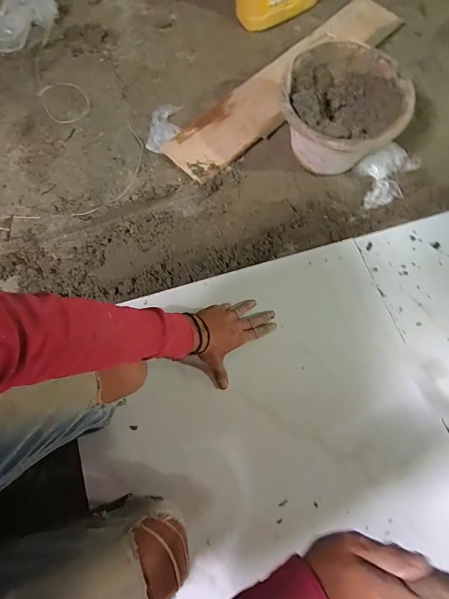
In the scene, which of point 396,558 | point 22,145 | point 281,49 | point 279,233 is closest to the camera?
point 396,558

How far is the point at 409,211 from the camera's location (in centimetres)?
73.1

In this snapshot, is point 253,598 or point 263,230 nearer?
point 253,598

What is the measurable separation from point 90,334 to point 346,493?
47.4 centimetres

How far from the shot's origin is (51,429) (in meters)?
0.44

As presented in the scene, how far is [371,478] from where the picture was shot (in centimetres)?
53.3

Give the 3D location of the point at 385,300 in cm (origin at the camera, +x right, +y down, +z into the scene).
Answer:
(31.5, 0.2, 65.0)

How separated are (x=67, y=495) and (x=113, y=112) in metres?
0.82

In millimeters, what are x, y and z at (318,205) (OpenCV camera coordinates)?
(211, -211, 747)

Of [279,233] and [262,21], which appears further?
[262,21]

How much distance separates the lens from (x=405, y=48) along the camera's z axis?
0.93 meters

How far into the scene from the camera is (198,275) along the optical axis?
26.05 inches

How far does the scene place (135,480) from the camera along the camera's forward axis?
0.53m

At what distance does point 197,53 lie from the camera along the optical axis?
0.89m

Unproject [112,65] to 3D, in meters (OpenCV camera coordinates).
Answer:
(-0.295, -0.616, 0.877)

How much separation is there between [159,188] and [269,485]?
632 millimetres

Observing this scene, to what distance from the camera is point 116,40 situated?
883 mm

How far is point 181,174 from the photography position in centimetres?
76.4

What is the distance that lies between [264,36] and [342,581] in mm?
1171

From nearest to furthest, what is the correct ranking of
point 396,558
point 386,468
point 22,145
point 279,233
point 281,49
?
point 396,558, point 386,468, point 279,233, point 22,145, point 281,49

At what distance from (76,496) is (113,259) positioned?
1.367 feet

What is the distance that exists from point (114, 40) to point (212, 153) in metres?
0.45
